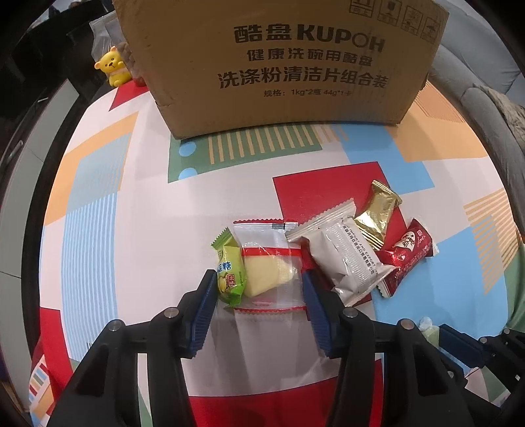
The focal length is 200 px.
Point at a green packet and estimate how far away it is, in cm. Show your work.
Location: (230, 270)
Edges: (216, 269), (243, 265)
Size in pixels = sqrt((243 - 216)^2 + (269 - 265)^2) = 27 px
Real size ≈ 1.5 cm
Depth = focal length * real size / size in pixels = 200 * 1.5 / 27 = 11.1 cm
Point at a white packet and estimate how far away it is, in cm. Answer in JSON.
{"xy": [341, 251], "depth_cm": 10.0}
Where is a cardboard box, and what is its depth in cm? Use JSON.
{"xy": [230, 64], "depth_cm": 10.0}
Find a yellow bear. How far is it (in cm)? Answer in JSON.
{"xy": [117, 79], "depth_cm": 23.0}
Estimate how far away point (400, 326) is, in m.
0.061
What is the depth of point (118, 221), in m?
0.147
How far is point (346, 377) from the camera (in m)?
0.043
